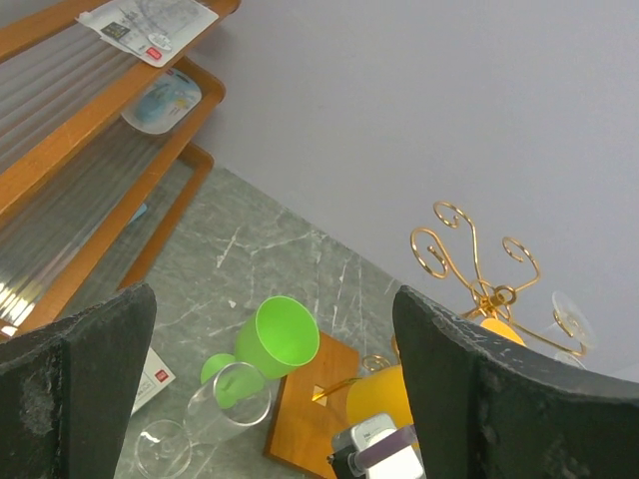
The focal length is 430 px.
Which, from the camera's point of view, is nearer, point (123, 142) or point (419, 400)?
point (419, 400)

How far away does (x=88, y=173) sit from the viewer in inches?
18.85

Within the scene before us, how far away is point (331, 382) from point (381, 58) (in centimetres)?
49.5

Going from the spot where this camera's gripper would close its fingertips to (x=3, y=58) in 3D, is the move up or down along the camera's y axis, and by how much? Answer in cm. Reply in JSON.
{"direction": "up", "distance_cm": 15.6}

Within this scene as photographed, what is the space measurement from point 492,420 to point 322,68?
26.44 inches

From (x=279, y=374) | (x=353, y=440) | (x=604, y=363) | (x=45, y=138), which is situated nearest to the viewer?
(x=353, y=440)

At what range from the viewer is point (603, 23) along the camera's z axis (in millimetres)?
580

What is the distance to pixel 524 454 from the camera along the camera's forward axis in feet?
0.224

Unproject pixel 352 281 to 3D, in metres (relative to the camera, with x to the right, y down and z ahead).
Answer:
(0.064, 0.083, 0.851)

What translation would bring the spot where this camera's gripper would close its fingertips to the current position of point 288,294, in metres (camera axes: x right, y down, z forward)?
(-0.038, 0.076, 0.584)

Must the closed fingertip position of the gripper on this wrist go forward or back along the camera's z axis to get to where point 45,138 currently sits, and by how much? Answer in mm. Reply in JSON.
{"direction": "forward", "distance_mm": 141}

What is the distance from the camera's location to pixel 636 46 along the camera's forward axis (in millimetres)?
590

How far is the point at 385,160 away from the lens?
2.503 ft

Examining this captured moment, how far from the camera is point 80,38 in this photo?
365 mm

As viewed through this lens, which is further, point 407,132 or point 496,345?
point 407,132

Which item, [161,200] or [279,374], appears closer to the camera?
[279,374]

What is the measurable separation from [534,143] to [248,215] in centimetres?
48.8

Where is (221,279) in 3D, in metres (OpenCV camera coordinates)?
(-0.155, 0.064, 0.669)

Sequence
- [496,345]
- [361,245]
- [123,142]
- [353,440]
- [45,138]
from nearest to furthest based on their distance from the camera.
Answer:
[496,345] < [353,440] < [45,138] < [123,142] < [361,245]

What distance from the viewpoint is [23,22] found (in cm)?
33.4

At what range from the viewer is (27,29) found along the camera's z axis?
1.091 ft

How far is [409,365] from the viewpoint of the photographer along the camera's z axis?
0.129 meters

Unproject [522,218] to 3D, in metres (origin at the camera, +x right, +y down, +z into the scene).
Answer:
(0.360, -0.038, 0.790)

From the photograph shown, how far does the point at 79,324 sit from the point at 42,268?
0.356m

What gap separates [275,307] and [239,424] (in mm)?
177

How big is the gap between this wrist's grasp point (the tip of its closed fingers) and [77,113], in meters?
0.250

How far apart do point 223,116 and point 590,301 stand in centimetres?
79.7
